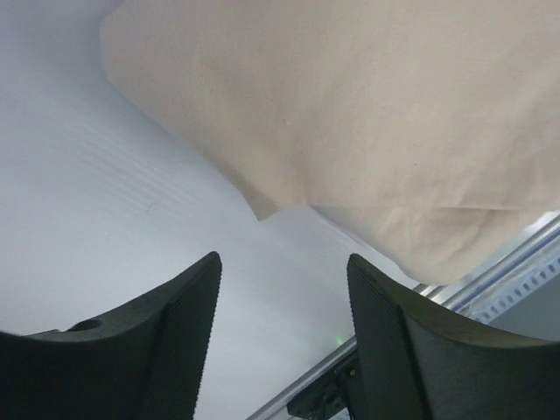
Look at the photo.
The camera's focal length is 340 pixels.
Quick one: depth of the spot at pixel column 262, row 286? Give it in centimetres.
roughly 28.7 cm

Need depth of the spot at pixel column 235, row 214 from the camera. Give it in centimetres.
roughly 24.2 cm

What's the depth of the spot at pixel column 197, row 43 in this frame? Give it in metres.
roughly 0.176 m

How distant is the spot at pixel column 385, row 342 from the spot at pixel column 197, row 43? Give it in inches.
roughly 6.5 in

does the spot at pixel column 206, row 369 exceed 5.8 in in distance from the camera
yes

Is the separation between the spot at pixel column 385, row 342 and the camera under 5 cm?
no

